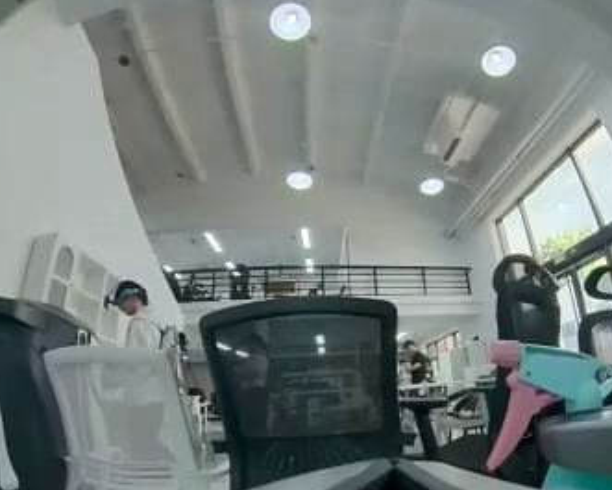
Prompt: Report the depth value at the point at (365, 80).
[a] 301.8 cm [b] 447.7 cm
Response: b

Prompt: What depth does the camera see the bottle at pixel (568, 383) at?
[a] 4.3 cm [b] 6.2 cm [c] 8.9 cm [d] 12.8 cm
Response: c

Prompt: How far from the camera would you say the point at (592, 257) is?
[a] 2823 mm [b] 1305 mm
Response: a

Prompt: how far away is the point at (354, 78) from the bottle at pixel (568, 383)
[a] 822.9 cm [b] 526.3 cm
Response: b

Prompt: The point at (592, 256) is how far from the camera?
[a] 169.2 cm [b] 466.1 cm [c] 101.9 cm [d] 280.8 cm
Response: d

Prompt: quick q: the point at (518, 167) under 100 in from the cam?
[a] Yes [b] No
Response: b

